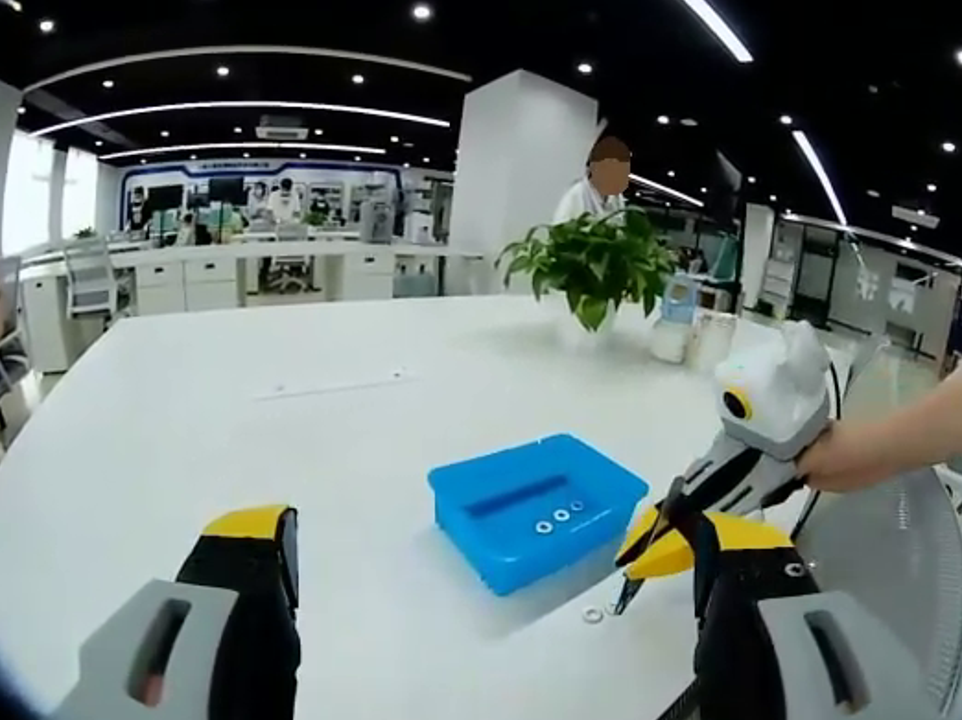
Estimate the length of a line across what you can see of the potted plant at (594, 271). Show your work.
Actual size: about 32.9 cm
Opposite edges: (532, 288), (670, 252)
Size in pixels = sqrt((670 - 532)^2 + (288 - 252)^2) = 143 px
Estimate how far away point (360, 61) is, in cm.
318.7
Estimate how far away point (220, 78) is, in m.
2.759
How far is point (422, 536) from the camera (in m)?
0.300
